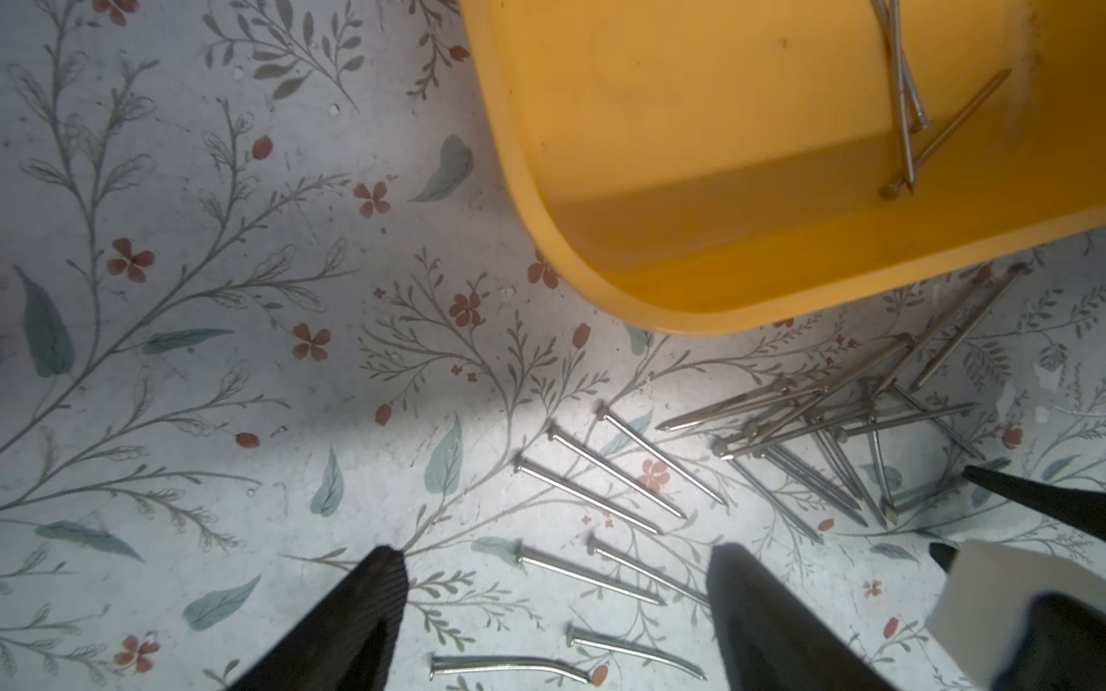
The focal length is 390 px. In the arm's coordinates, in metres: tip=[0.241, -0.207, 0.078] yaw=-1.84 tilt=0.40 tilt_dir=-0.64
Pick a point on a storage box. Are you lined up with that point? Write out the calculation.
Storage box: pixel (598, 179)
Where the gripper would land: (528, 459)
Gap right in the picture ≈ 0.026 m
Gap up in the picture ≈ 0.104 m
Picture right, in the arm's axes = (cos(yaw), sin(yaw)) = (cos(-1.84), sin(-1.84)) = (-0.266, -0.964)
Picture up, in the arm's axes = (-sin(yaw), cos(yaw)) = (0.964, -0.266)
Move = gap right × picture right + gap up × picture up = 0.026 × (-0.266, -0.964) + 0.104 × (0.964, -0.266) = (0.093, -0.053) m
Goal = tip + move = (0.241, -0.207) + (0.093, -0.053) = (0.334, -0.260) m
Distance to move = √(0.093² + (-0.053)²) = 0.107 m
Lined up (within 0.02 m)? 0.107 ≥ 0.02, so no
